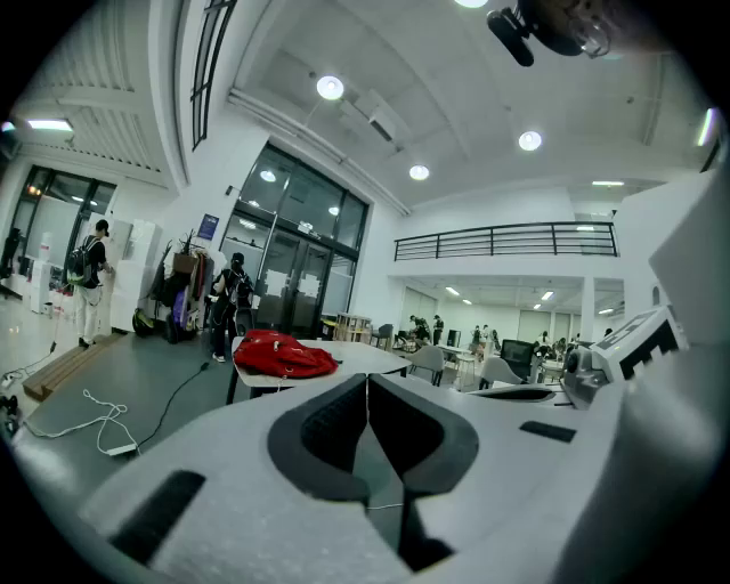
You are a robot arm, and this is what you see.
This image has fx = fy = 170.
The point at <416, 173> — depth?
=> 405.7cm
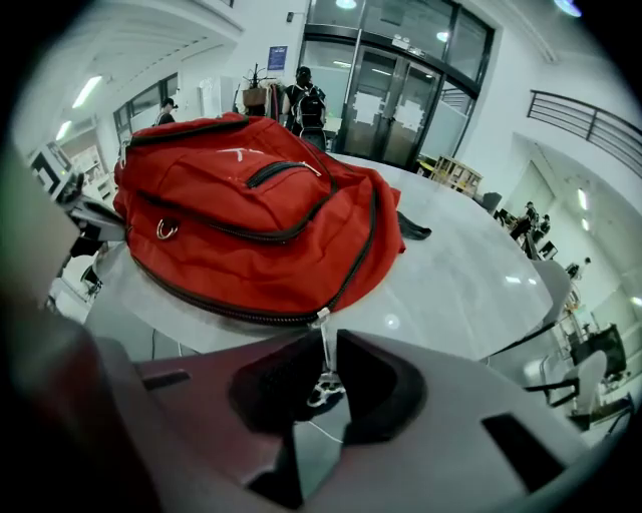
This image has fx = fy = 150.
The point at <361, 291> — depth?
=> 13.5cm
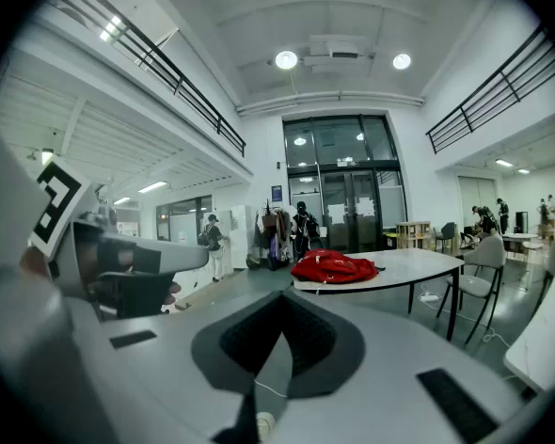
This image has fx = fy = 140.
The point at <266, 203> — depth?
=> 352.8cm
